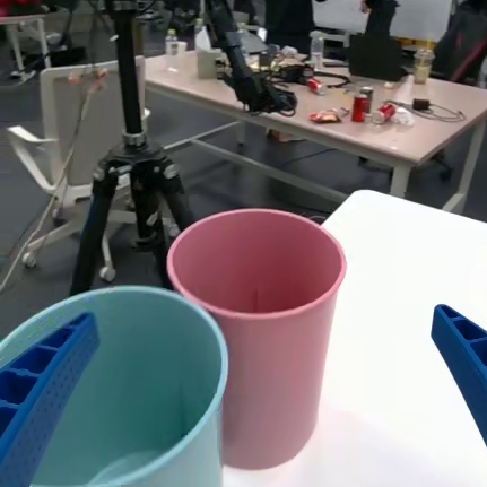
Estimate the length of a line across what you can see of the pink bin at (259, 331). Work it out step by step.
Physical size ≈ 25.6 cm
Edges: (240, 211), (307, 439)
Apparent size = sqrt((307 - 240)^2 + (439 - 211)^2) = 238 px
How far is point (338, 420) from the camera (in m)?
0.507
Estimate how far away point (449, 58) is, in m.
2.803
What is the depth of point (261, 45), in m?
2.752
